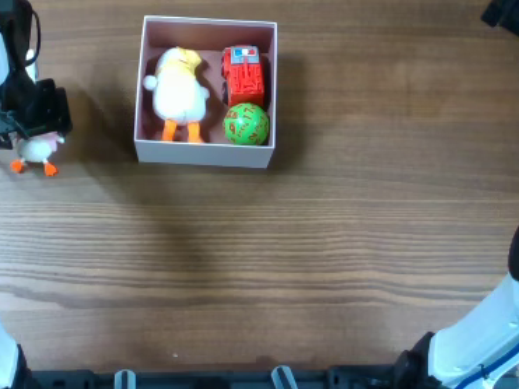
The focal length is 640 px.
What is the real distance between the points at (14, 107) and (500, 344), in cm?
58.6
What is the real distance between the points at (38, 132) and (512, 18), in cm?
60.1
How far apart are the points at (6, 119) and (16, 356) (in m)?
0.291
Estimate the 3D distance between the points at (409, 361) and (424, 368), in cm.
2.1
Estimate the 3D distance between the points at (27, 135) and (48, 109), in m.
0.043
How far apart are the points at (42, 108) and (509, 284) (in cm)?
57.4
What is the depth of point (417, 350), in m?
0.731
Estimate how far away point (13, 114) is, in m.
0.793
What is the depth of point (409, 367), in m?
0.705
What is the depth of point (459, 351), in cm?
63.4
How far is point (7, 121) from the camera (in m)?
0.811
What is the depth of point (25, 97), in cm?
78.1
